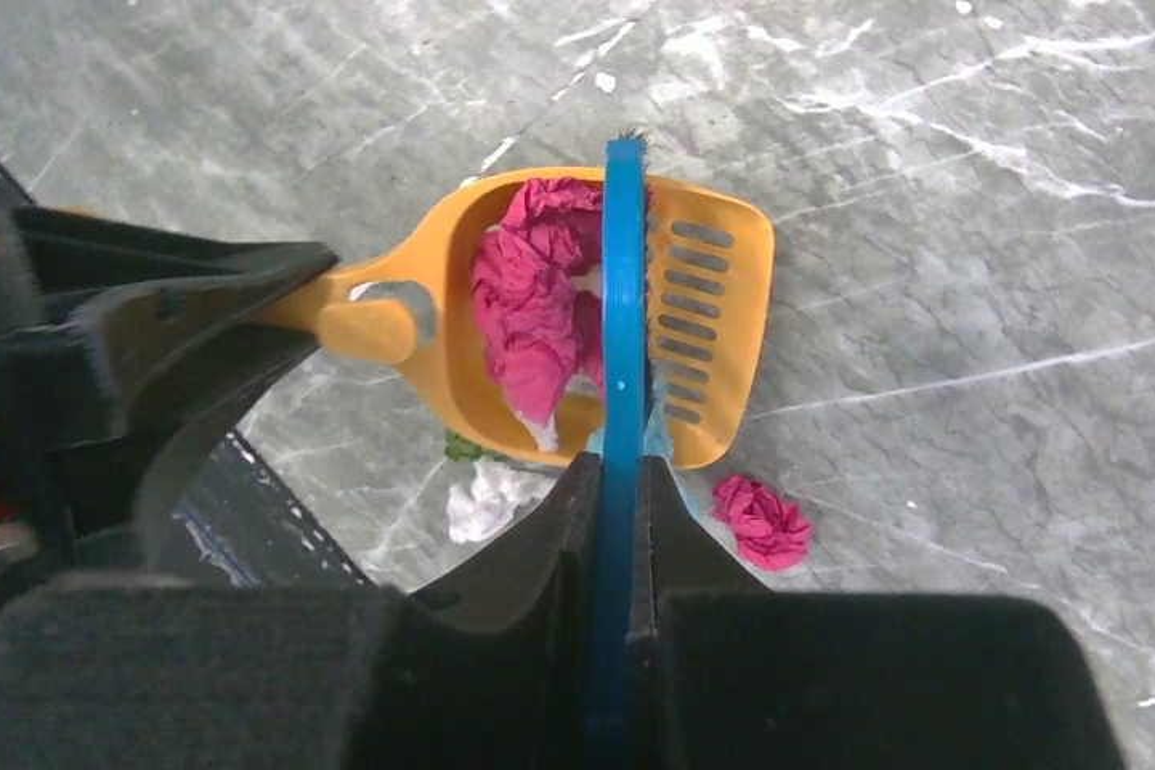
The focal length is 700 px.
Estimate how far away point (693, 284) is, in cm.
22.9
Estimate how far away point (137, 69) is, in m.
0.298
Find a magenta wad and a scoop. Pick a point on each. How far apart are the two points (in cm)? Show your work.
Magenta wad: pixel (761, 523), depth ≈ 28.4 cm
Scoop: pixel (711, 321), depth ≈ 23.3 cm
Offset in the image plane ≈ 8.2 cm
Depth offset = 28.4 - 23.3 = 5.1 cm
Straight-line distance = sqrt(offset in the image plane^2 + depth offset^2) = sqrt(8.2^2 + 5.1^2) = 9.7 cm
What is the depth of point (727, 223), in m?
0.215
